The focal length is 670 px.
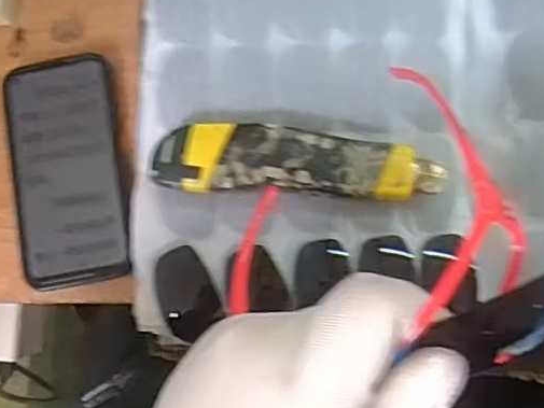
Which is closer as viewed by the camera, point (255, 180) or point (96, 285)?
point (255, 180)

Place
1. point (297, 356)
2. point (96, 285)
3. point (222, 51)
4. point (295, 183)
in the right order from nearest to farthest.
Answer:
point (297, 356), point (295, 183), point (222, 51), point (96, 285)

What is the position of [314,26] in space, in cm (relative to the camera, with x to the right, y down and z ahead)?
(2.5, -10.6, 39.8)

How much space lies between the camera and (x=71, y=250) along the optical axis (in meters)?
0.481

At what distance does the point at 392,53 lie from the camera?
15.48 inches

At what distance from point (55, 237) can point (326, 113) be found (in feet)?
0.728

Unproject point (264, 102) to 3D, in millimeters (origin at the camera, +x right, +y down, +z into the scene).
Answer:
(-4, -59, 392)

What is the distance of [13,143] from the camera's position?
49.0 centimetres

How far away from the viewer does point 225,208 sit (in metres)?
0.385

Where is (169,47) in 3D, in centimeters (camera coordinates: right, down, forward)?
(-6.1, -9.3, 40.3)

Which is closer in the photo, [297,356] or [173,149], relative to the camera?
[297,356]

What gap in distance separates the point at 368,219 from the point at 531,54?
136 millimetres

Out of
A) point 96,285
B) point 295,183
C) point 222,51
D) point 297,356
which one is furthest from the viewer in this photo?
point 96,285

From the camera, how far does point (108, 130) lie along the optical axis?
0.488 metres

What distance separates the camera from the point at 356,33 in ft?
1.293

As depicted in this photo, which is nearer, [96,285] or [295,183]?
[295,183]

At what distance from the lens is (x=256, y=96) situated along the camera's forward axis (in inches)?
15.51

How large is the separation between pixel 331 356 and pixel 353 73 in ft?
0.779

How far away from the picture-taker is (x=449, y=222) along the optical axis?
1.254 feet

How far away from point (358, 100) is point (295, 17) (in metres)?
0.064

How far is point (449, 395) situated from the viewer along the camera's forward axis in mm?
200

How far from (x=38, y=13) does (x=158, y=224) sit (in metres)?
0.238

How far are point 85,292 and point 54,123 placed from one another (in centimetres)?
12.4
